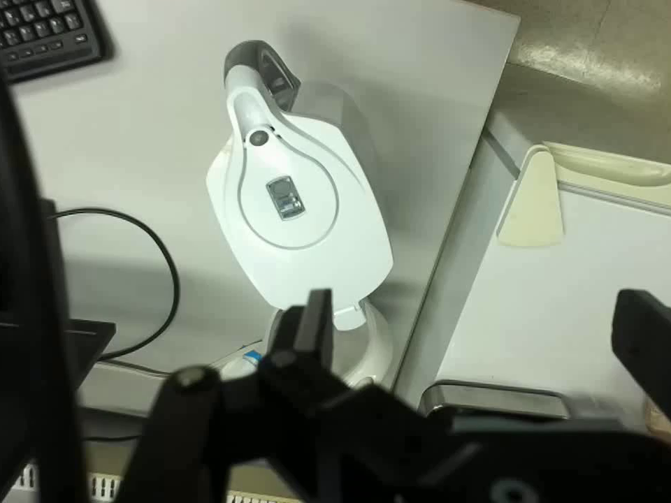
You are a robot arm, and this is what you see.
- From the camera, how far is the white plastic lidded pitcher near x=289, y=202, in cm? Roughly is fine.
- 46 centimeters
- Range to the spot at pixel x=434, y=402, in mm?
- 756 millimeters
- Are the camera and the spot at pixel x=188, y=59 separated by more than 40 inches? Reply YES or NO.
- NO
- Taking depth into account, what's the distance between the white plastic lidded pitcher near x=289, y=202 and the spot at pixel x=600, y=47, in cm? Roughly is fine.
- 130 centimeters
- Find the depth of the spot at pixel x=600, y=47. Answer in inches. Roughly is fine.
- 54 inches
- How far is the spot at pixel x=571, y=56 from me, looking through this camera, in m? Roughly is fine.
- 1.39 meters
